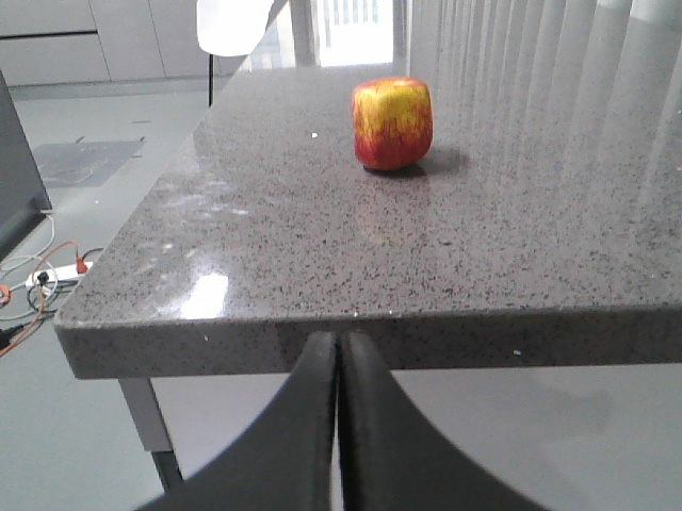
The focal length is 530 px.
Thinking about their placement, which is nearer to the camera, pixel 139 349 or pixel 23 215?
pixel 139 349

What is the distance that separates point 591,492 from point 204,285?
29.0 centimetres

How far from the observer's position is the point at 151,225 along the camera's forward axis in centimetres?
36.8

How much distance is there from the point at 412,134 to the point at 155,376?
0.24 meters

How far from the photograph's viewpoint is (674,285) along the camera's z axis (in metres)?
0.27

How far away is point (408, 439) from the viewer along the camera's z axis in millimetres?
76

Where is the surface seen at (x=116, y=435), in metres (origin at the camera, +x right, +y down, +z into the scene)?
(-0.536, 0.475, 1.273)

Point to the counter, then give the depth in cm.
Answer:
[320,257], 31.8 cm

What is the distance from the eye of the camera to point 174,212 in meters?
0.38

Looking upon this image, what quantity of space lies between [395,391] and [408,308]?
182 millimetres

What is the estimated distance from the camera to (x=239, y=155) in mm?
476

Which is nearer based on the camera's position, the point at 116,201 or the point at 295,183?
the point at 295,183

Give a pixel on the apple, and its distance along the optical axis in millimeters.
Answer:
[392, 122], 390 millimeters

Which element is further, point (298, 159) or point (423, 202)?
point (298, 159)

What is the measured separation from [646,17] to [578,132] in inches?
21.13

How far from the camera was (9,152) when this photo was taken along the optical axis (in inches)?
81.74

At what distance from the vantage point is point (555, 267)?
295 millimetres

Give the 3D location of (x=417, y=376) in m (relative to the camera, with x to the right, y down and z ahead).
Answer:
(0.042, 0.075, 0.288)

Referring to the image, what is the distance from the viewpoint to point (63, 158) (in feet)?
9.48
